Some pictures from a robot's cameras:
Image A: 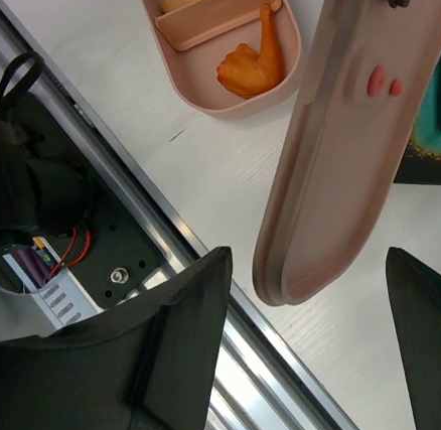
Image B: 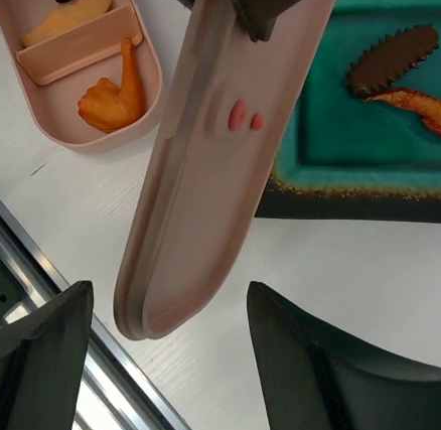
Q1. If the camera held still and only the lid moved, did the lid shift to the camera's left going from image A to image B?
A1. yes

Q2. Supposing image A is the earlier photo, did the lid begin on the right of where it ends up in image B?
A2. yes

